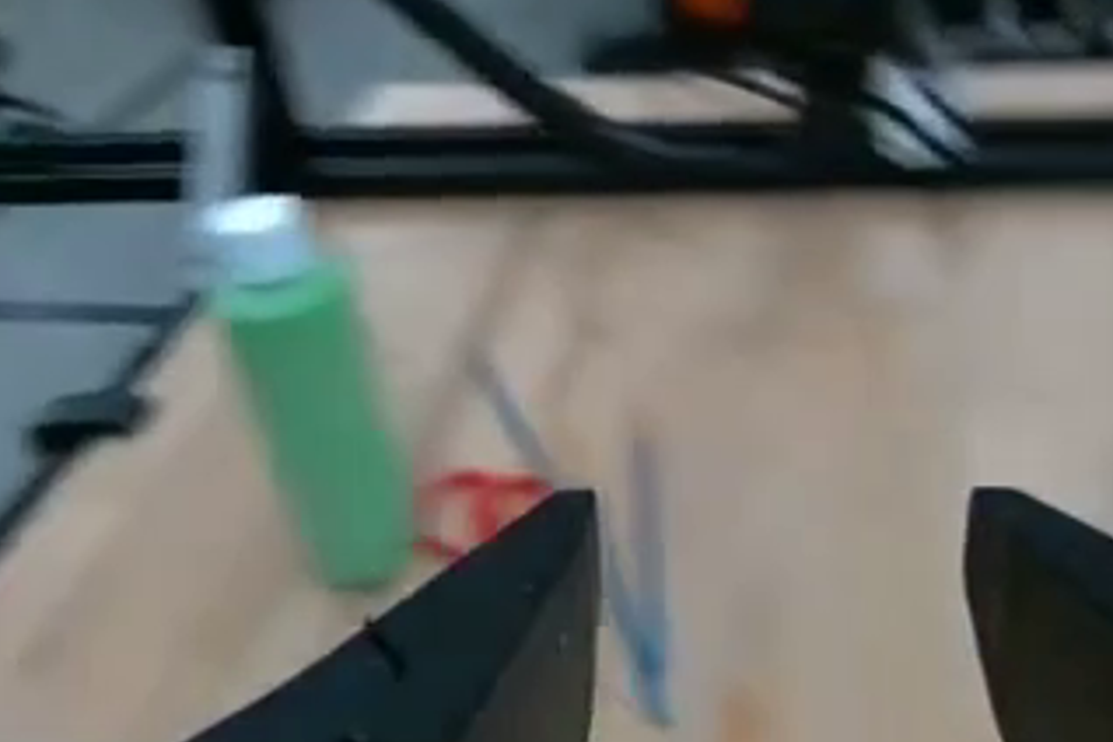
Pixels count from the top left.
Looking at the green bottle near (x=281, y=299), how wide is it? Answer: 46 mm.
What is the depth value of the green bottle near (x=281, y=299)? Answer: 392 mm.
